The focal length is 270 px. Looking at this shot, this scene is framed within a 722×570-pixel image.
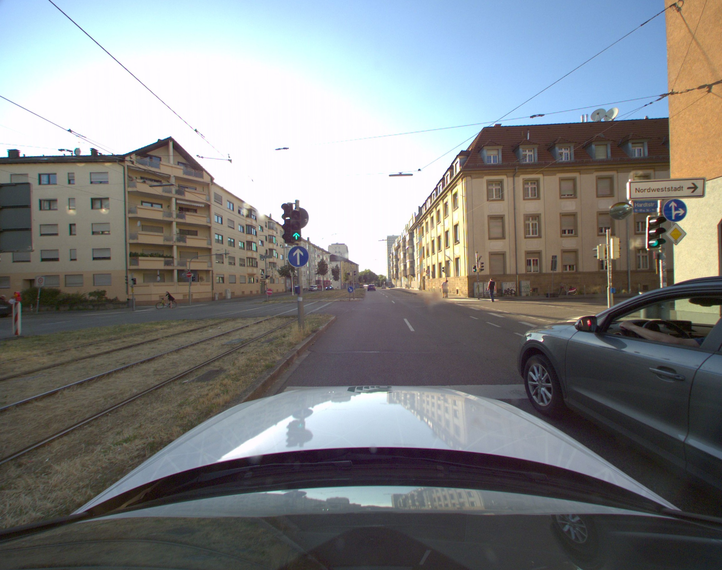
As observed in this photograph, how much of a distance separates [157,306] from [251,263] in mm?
19270

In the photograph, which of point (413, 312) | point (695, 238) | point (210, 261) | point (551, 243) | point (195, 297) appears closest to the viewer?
point (695, 238)

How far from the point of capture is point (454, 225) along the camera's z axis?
28.4 meters

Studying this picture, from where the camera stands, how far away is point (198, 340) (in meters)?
7.54

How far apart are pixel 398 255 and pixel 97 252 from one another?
62.5 metres

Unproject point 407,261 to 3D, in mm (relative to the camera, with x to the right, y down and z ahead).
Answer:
(8532, -4396, 55550)

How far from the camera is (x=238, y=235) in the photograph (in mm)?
43262

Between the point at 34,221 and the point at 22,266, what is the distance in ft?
119

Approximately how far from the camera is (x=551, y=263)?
974 inches

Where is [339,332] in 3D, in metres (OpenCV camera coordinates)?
(-0.85, 1.52, 8.50)

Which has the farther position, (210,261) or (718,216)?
(210,261)

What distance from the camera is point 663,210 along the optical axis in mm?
6983

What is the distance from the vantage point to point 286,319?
39.3 ft

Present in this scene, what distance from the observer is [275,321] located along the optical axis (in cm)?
1160

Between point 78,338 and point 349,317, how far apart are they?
8.82 m

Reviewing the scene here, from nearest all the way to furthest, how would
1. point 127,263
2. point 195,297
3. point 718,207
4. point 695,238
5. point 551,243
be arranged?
point 718,207, point 695,238, point 551,243, point 127,263, point 195,297

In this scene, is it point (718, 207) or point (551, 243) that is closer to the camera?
point (718, 207)

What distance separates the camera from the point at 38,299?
73.6ft

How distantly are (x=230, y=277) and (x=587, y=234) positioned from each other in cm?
4357

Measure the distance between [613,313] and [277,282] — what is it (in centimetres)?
6158

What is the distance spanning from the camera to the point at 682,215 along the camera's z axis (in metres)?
6.94

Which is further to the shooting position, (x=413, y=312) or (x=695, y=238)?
(x=413, y=312)

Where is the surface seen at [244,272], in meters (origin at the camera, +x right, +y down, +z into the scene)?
(-20.15, -1.79, 44.95)
